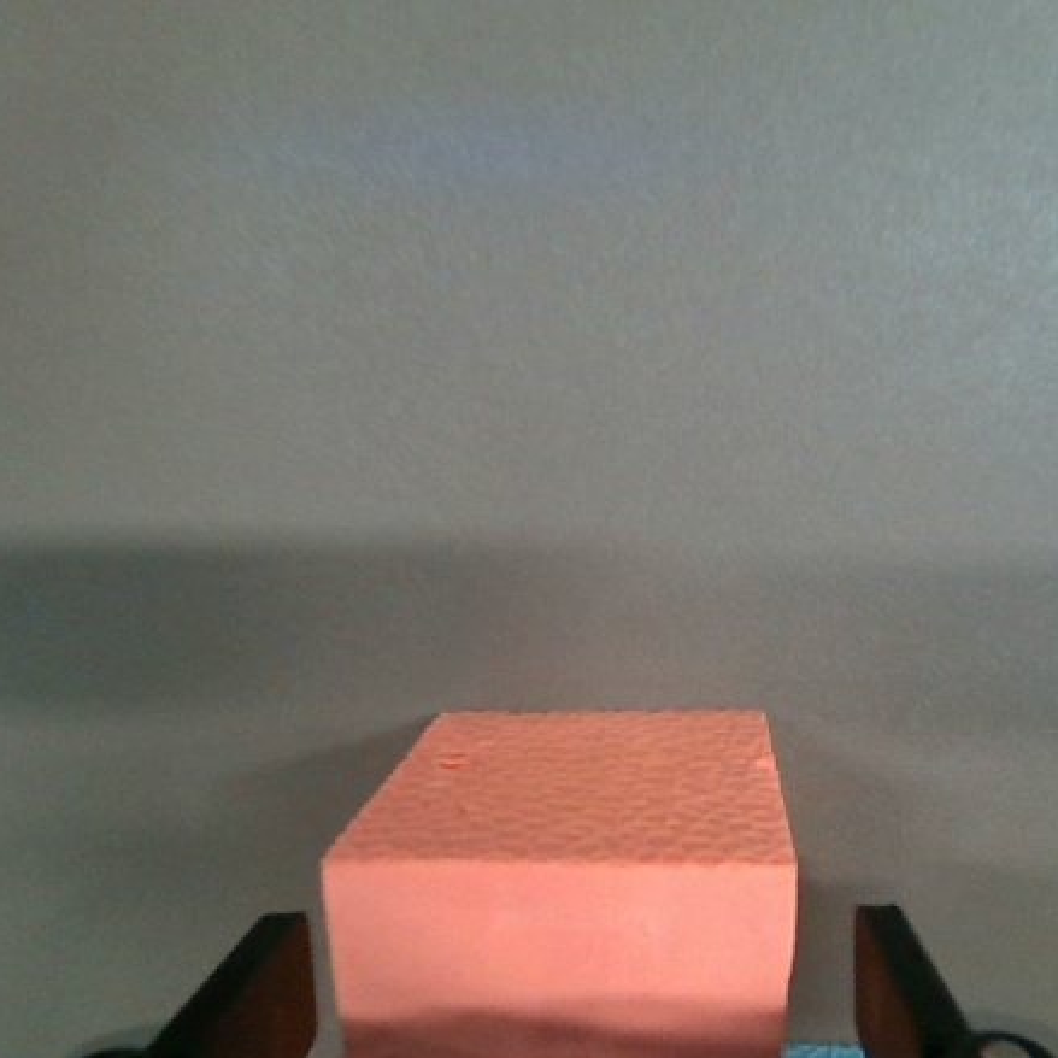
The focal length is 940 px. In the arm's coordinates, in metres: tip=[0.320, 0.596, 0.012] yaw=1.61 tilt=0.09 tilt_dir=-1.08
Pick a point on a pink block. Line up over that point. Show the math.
Pink block: at (560, 892)
Where the gripper would land: (587, 921)
Error right in the image ~ 0.003 m
Error up in the image ~ 0.031 m
Image right, in the arm's axes = (cos(yaw), sin(yaw)) = (cos(1.61), sin(1.61)) = (-0.039, 0.999)
Image up, in the arm's axes = (-sin(yaw), cos(yaw)) = (-0.999, -0.039)
Move = error right * image right + error up * image up = 0.003 * (-0.039, 0.999) + 0.031 * (-0.999, -0.039) = (-0.031, 0.002) m
Goal = tip + move = (0.320, 0.596) + (-0.031, 0.002) = (0.289, 0.598) m
Length of the move = sqrt((-0.031)**2 + 0.002**2) = 0.031 m
Lined up to begin with (within 0.02 m)? 0.031 >= 0.02, so no
